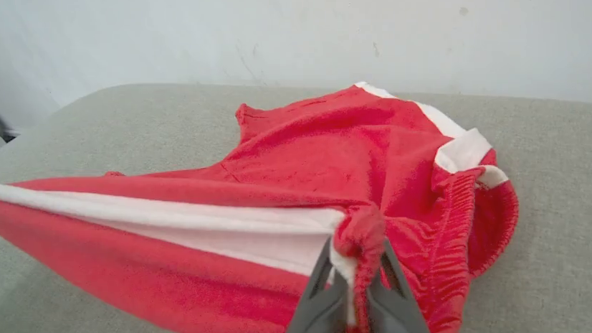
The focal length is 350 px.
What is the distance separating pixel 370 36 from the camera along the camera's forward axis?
1.661 feet

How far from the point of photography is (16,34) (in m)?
1.052

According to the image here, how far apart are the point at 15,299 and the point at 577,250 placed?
1.253ft

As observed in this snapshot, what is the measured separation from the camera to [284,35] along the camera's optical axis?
0.589m

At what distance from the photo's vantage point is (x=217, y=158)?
0.340 meters

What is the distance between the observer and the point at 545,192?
0.686 ft

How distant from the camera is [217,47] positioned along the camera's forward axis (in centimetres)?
68.9

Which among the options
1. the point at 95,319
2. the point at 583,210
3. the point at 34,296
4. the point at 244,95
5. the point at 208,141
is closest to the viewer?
the point at 583,210

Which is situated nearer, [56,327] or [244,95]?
[56,327]

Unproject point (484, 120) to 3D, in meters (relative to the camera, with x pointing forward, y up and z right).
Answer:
(0.299, 0.043, 0.169)

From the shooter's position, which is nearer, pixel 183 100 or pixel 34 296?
pixel 34 296

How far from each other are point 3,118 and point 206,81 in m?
1.307

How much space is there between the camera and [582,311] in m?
0.147

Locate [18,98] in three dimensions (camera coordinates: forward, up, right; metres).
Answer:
(1.372, 0.227, -0.940)

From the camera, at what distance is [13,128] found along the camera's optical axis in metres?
1.621

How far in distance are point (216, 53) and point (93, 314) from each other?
0.549 m

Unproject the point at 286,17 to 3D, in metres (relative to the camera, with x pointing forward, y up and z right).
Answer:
(0.566, 0.225, -0.012)

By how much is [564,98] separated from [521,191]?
288 millimetres

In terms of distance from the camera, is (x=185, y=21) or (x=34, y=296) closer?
(x=34, y=296)

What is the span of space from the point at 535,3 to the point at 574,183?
261 mm

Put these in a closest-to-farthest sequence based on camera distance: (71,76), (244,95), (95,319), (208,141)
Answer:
(95,319) < (208,141) < (244,95) < (71,76)

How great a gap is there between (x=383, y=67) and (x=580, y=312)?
439mm

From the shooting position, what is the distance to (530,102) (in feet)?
1.023
